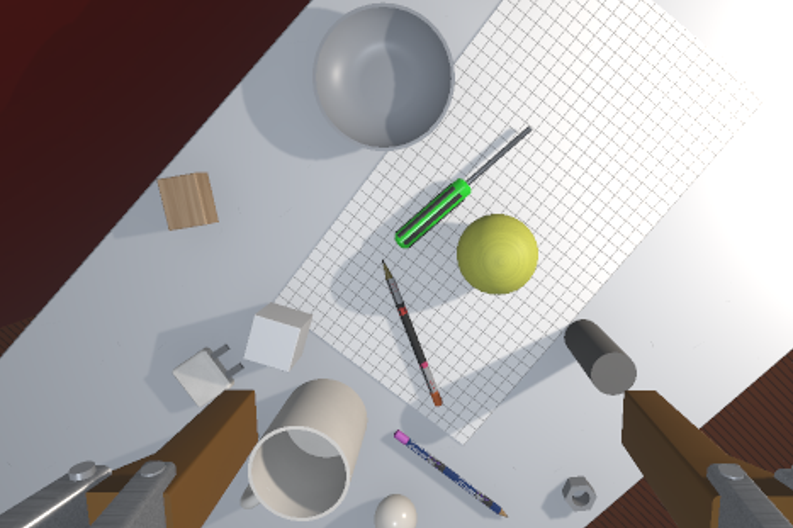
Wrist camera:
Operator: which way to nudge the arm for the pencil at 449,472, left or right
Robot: right
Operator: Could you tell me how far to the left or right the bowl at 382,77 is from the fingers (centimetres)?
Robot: left 4.7 cm
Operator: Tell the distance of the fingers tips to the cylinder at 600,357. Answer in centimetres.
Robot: 25.0 cm
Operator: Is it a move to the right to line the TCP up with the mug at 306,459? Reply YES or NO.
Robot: NO
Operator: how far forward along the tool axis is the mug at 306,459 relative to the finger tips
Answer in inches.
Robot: 11.0 in
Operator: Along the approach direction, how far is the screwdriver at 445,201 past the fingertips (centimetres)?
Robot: 27.3 cm
